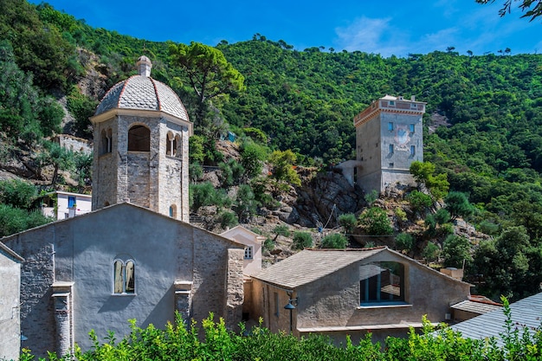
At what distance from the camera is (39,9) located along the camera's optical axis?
229 feet

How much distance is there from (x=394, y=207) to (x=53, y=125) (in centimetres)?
4034

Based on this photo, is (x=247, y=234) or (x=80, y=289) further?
(x=247, y=234)

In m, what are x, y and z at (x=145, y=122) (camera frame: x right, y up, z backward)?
(-5.28, 2.45, -18.23)

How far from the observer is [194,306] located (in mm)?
16312

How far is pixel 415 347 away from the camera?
838 cm

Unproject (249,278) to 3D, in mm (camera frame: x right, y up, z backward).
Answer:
(-1039, -4791, -21156)

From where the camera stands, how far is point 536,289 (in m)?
35.3

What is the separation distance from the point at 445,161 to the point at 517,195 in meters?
13.1

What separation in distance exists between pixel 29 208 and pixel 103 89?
26019 millimetres

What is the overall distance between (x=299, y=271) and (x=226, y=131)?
44.4 m

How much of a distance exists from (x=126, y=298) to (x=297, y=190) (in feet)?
138

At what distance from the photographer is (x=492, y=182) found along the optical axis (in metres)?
72.1

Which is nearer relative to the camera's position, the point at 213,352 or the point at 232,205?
the point at 213,352

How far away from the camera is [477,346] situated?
8.09 m

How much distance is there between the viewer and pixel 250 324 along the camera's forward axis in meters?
18.3

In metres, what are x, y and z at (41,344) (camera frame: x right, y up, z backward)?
(-7.94, -5.65, -14.92)

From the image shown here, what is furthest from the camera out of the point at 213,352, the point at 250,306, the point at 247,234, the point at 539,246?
the point at 539,246

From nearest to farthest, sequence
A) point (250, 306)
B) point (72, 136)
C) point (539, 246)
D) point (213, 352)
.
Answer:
point (213, 352)
point (250, 306)
point (539, 246)
point (72, 136)

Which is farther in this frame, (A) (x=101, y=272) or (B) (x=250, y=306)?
(B) (x=250, y=306)

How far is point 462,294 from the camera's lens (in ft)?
52.3

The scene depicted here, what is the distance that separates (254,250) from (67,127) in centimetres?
3093

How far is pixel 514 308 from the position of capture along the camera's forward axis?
38.5ft
